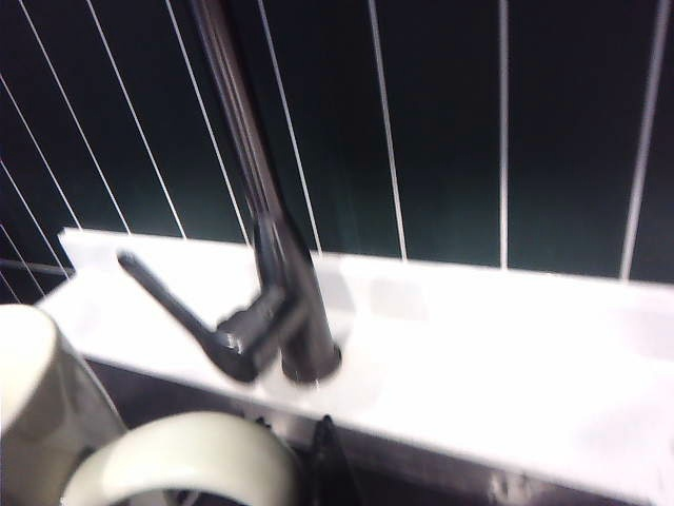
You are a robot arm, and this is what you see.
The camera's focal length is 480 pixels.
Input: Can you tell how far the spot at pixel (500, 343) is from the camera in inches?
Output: about 14.9 inches
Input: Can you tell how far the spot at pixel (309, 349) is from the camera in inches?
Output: about 14.5 inches
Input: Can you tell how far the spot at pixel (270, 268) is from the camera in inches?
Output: about 13.2 inches
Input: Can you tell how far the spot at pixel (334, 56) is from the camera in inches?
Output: about 12.8 inches
